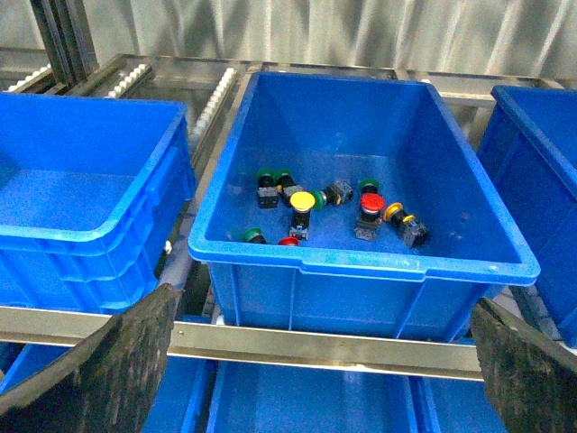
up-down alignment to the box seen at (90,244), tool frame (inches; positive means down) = 5
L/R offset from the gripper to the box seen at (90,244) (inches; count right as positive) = -8
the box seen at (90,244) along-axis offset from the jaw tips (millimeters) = 229
